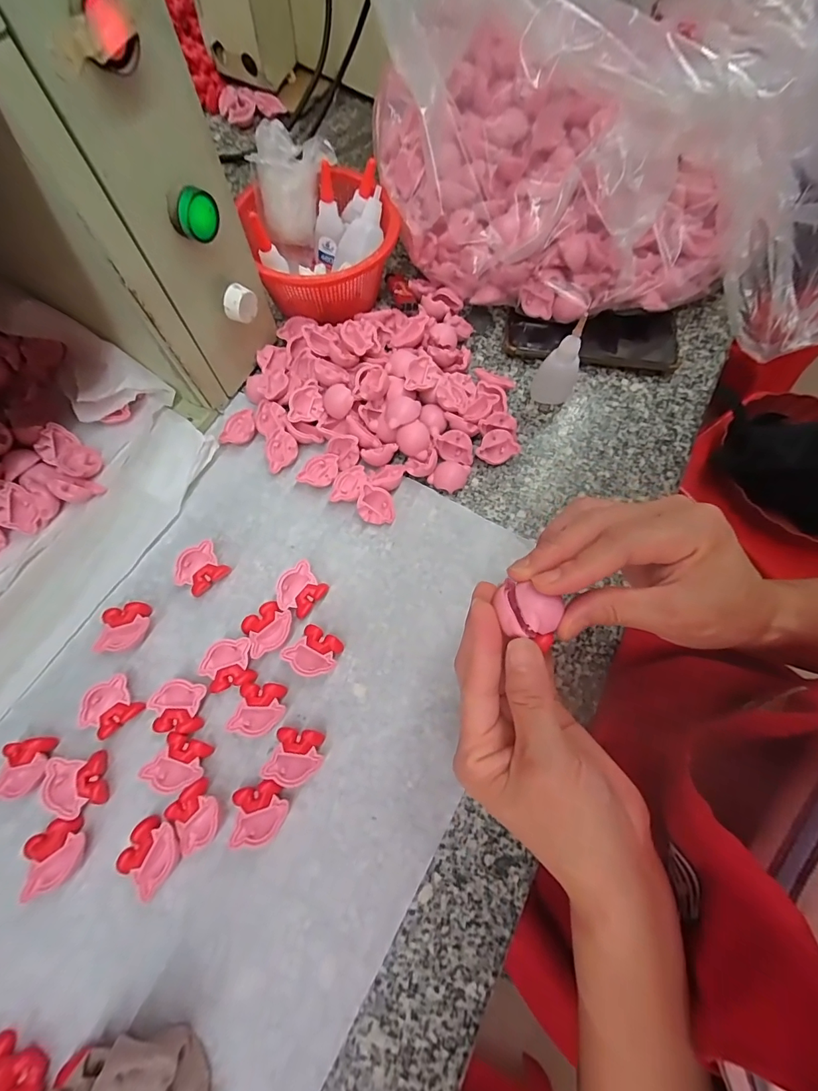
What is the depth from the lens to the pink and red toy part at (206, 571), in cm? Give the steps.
Edges: (175, 584), (216, 556)
Actual span parallel to the image plane ≈ 3.8 cm
Span in pixels = √((216 − 175)² + (584 − 556)²) = 50 px
Focal length ≈ 420 px
Distance = focal length × actual span ÷ span in pixels = 420 × 3.8 ÷ 50 = 31.9 cm
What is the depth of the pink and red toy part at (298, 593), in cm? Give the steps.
Edges: (312, 571), (279, 608)
Actual span parallel to the image plane ≈ 3.7 cm
Span in pixels = √((312 − 279)² + (608 − 571)²) = 50 px
Distance = focal length × actual span ÷ span in pixels = 420 × 3.7 ÷ 50 = 31.1 cm
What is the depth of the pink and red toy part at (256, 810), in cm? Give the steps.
Edges: (262, 781), (262, 845)
Actual span parallel to the image plane ≈ 4.1 cm
Span in pixels = 845 − 781 = 64 px
Distance = focal length × actual span ÷ span in pixels = 420 × 4.1 ÷ 64 = 26.9 cm
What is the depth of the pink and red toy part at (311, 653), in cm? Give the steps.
Edges: (295, 672), (333, 635)
Actual span parallel to the image plane ≈ 3.8 cm
Span in pixels = √((333 − 295)² + (672 − 635)²) = 53 px
Distance = focal length × actual span ÷ span in pixels = 420 × 3.8 ÷ 53 = 30.1 cm
